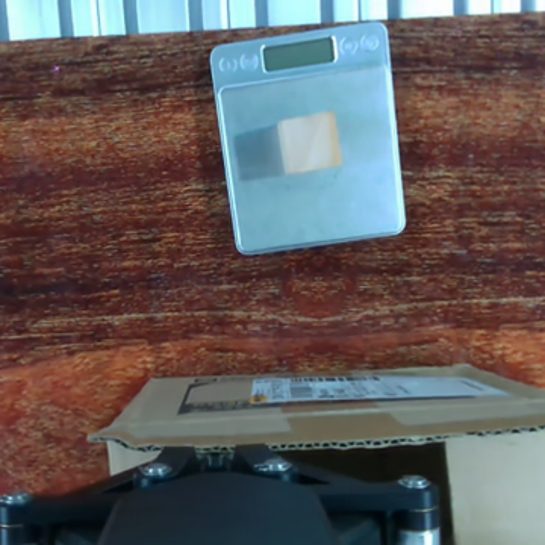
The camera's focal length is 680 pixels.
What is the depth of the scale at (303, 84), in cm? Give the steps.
Real size ~ 12.6 cm
Opposite edges: (296, 34), (325, 242)
Size in the image = sqrt((325 - 296)**2 + (242 - 34)**2) = 210 px
Distance = focal length * real size / size in the image = 680 * 12.6 / 210 = 40.8 cm
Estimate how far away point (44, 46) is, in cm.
42.6
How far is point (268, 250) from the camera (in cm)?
42.8
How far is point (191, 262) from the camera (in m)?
0.444
